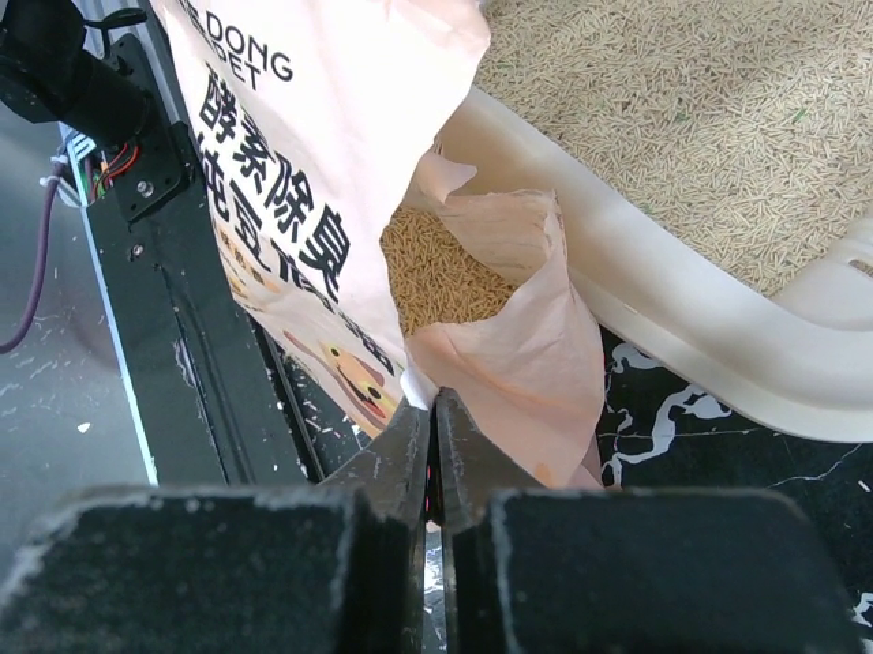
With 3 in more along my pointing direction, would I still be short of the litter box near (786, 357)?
no

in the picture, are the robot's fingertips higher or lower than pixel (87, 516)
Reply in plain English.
The robot's fingertips are higher in the picture.

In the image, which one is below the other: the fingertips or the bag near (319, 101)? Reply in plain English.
In the image, the fingertips are below the bag near (319, 101).

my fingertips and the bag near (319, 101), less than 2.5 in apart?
no

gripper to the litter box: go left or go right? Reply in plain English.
The side of the gripper that the litter box is on is the right.

